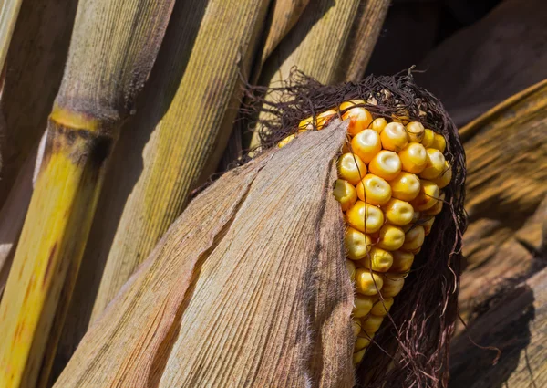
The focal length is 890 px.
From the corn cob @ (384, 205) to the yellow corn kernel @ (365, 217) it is 0.006 metres.
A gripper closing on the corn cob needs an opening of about 0.041 metres.
